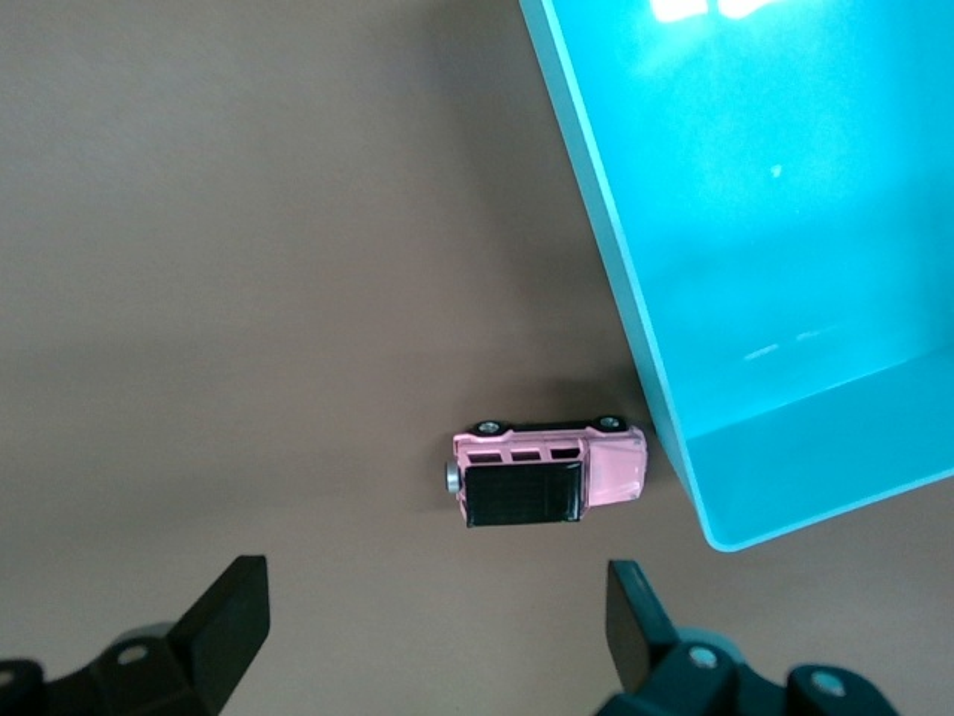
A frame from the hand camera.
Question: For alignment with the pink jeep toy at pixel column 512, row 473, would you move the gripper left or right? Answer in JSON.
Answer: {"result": "right"}

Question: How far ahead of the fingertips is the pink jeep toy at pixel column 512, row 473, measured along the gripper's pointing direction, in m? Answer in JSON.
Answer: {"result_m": 0.180}

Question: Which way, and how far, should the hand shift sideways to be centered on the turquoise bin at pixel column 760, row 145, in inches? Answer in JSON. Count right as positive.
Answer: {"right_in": 6.9}

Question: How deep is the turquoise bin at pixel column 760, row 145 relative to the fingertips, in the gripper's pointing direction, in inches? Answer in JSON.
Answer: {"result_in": 7.4}

